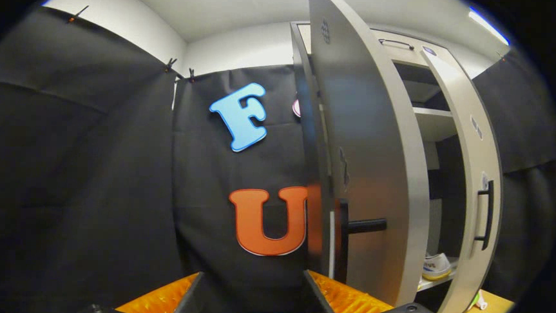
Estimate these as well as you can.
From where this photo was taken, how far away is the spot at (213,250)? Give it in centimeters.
around 69.5 cm
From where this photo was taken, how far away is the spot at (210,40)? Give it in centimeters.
around 131.4 cm
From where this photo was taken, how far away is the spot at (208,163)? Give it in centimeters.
around 79.5 cm
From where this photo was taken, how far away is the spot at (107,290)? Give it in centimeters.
around 31.5 cm
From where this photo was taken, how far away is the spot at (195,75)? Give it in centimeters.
around 91.8 cm
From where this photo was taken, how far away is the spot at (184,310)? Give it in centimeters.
around 7.1 cm
